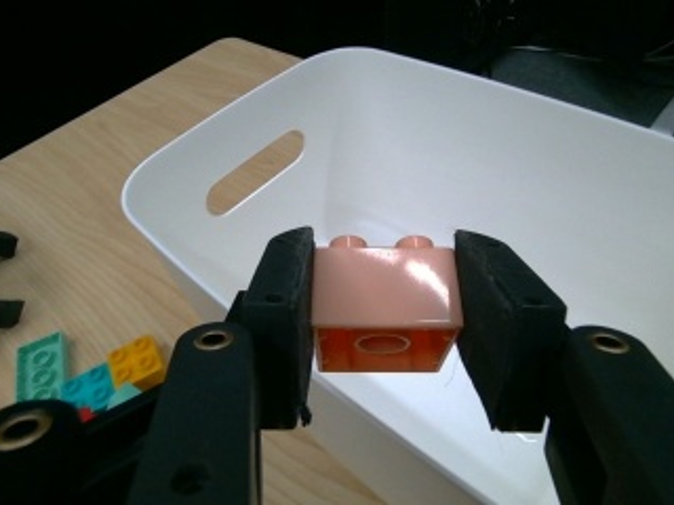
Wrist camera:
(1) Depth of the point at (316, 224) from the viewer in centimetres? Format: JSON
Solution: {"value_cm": 36.1}
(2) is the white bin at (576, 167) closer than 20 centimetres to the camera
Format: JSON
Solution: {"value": false}
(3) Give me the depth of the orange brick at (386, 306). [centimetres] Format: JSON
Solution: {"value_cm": 9.7}
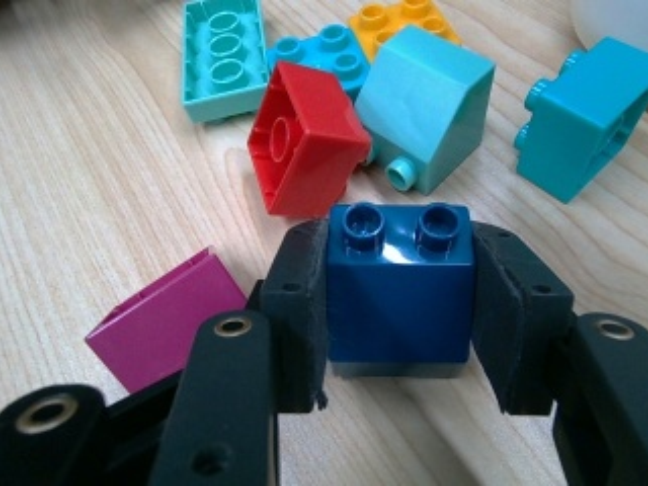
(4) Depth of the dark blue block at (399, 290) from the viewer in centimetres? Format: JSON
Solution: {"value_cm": 9.0}
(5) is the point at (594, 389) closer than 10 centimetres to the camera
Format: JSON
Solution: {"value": true}
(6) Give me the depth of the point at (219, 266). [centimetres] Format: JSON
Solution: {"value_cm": 9.9}
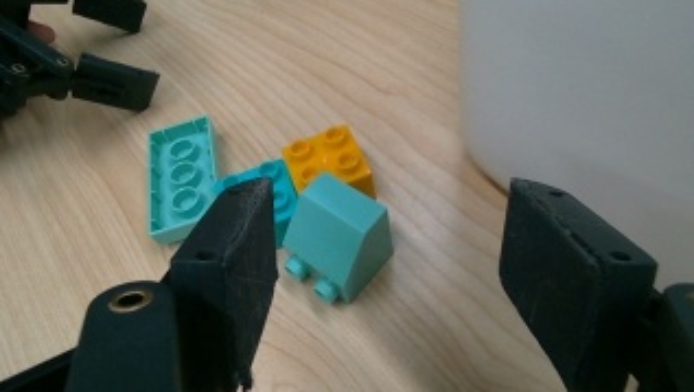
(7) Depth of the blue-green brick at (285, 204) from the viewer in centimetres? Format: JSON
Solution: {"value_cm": 18.8}
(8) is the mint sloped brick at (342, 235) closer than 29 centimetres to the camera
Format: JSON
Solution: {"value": true}
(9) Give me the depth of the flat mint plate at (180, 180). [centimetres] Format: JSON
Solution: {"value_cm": 22.0}
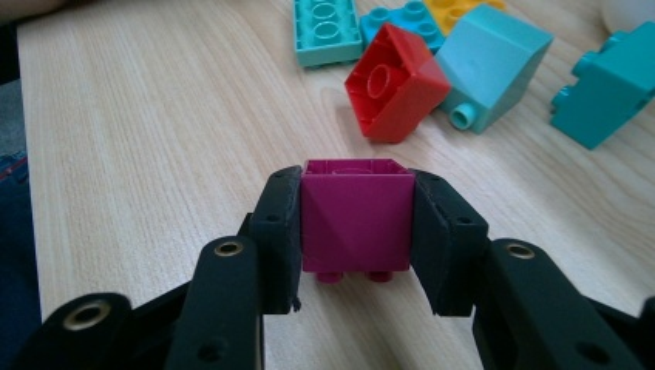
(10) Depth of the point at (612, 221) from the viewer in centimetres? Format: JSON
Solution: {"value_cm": 11.4}
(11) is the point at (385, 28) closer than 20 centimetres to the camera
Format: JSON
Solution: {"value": true}
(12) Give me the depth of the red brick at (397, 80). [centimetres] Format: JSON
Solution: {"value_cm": 12.3}
